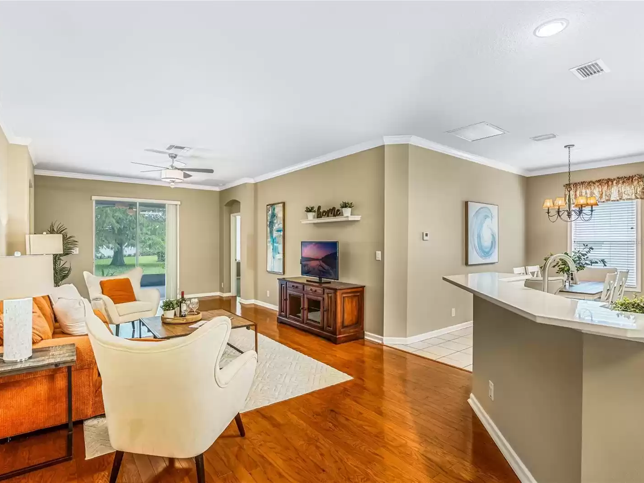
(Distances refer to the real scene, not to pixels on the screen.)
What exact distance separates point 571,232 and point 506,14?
5.47 metres

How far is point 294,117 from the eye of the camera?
3.93m

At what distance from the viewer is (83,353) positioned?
2.62 m

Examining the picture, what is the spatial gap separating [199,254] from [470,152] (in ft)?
19.8

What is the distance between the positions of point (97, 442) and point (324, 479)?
1.54 m

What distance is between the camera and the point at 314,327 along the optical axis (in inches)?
207

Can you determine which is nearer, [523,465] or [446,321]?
[523,465]

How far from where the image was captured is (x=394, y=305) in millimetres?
4832

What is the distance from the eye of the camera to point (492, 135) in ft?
15.2

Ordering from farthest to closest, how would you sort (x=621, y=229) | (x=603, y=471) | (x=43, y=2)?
(x=621, y=229) → (x=43, y=2) → (x=603, y=471)

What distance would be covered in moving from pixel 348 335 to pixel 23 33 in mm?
4341

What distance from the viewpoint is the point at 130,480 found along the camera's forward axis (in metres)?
2.06

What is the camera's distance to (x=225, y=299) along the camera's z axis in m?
8.25

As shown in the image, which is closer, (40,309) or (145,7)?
(145,7)

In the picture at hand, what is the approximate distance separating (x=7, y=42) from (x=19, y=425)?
8.39 feet

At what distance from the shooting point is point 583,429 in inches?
63.8

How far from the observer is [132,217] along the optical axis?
25.0ft

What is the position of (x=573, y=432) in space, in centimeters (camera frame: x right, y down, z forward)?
(110, 83, 166)

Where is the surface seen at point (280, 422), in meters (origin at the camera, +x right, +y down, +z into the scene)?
(-0.31, 1.36, 2.76)

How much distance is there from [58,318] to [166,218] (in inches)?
198

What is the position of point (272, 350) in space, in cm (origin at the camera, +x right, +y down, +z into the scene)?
(-61, 133, 450)

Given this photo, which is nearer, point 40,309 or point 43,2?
point 43,2

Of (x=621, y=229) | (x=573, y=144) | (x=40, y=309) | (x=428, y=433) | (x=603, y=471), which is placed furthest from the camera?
(x=621, y=229)
